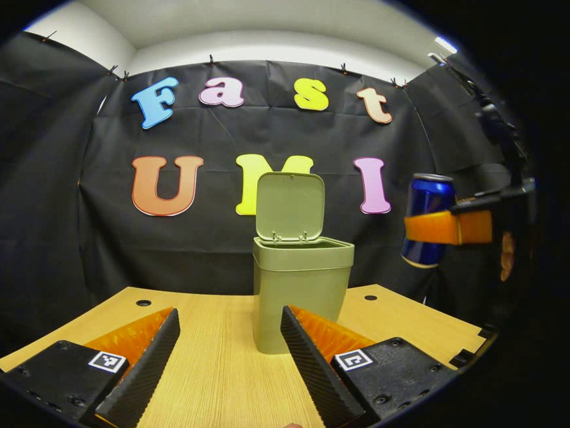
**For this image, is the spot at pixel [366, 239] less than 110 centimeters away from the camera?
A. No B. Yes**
B

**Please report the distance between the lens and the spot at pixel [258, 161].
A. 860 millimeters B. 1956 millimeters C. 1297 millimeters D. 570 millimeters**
A

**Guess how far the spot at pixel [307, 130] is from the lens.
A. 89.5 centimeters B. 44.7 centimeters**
A

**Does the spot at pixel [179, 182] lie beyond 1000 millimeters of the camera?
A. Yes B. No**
B

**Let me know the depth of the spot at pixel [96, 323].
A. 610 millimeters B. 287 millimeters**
B

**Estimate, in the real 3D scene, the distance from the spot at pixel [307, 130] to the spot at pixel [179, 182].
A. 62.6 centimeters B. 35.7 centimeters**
A

